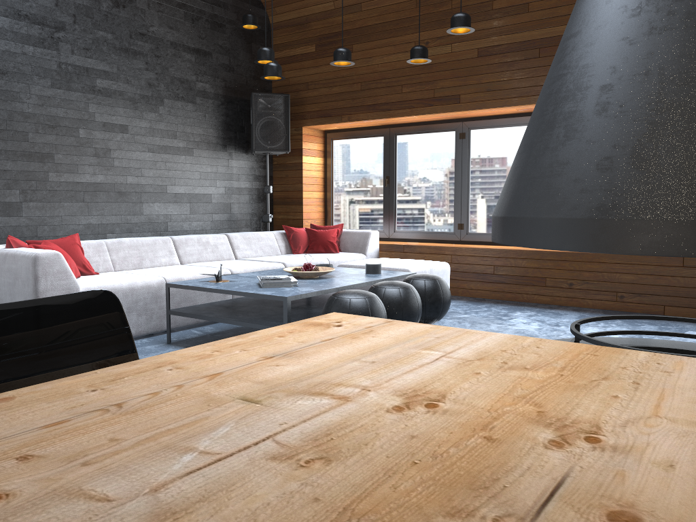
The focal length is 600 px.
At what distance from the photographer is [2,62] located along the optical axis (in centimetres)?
507

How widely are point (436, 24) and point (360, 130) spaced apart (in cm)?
167

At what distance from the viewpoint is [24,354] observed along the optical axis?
0.94 metres

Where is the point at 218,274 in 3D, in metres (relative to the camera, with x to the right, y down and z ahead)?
(-0.93, 0.11, 4.32)

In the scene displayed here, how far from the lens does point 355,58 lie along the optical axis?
7.03 metres

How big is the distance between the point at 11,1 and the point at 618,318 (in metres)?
5.37

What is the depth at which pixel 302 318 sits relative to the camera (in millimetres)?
3927

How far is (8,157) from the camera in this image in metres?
5.15

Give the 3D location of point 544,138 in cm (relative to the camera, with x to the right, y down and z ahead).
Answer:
(58, -36, 179)

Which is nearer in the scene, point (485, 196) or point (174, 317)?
point (174, 317)

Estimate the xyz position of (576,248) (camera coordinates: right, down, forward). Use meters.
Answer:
(0.60, -0.03, 1.59)

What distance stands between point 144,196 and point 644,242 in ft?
18.5

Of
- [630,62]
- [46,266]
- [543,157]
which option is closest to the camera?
[630,62]

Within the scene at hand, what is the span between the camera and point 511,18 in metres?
5.96

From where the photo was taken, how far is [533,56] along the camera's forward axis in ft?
19.2

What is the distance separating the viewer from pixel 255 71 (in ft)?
24.7

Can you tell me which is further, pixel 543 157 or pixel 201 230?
pixel 201 230

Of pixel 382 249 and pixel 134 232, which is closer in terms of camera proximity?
pixel 134 232

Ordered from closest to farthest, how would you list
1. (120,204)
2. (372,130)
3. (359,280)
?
(359,280) → (120,204) → (372,130)

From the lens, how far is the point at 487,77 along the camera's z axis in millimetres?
6139

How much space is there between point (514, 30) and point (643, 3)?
15.3 feet

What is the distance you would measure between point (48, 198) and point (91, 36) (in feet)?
5.27

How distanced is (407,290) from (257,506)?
11.5 feet
